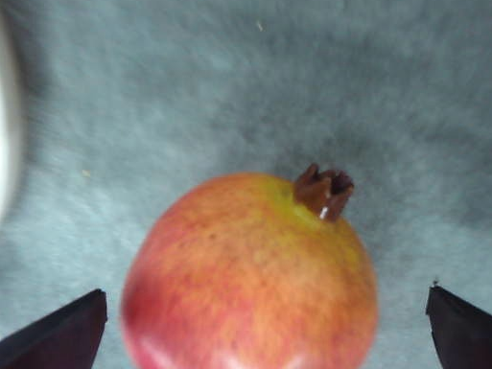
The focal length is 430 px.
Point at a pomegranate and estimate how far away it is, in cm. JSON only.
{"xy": [251, 296], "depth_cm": 10.6}
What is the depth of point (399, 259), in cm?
16.3
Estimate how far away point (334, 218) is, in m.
0.125
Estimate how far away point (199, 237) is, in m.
0.114
